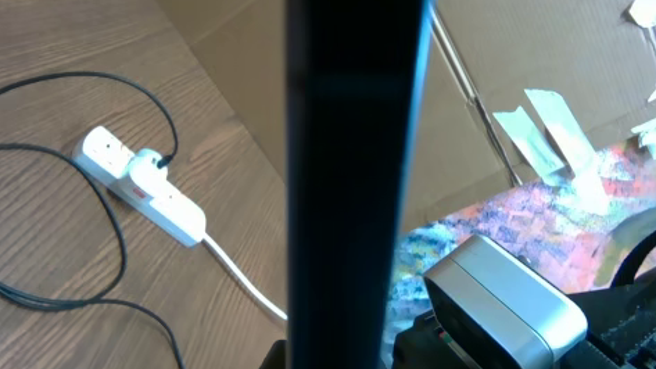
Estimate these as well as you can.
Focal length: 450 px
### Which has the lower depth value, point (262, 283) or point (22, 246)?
Point (22, 246).

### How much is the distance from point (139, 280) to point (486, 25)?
28.9 inches.

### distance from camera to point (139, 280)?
21.2 inches.

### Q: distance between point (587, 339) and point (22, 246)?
19.1 inches.

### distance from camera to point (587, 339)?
5.1 inches.

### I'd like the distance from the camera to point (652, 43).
32.9 inches.

